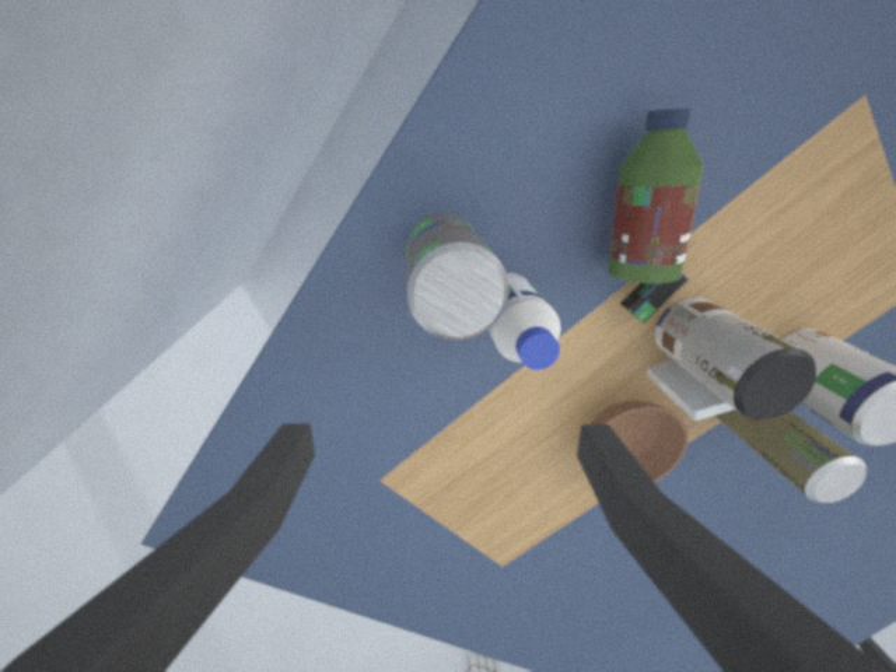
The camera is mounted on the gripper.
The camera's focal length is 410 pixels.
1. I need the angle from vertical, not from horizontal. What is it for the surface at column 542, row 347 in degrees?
90
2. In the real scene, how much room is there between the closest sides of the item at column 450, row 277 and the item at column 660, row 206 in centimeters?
11.3
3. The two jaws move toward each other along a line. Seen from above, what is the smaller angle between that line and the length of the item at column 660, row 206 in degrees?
87
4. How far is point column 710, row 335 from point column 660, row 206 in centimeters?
12.6
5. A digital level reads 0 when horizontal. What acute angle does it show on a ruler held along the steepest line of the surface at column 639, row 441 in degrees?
0
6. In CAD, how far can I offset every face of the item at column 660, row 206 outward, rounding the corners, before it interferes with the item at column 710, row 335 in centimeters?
5.0
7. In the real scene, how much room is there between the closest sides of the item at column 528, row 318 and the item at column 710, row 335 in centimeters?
13.4
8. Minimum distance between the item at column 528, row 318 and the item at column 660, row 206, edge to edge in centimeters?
6.4
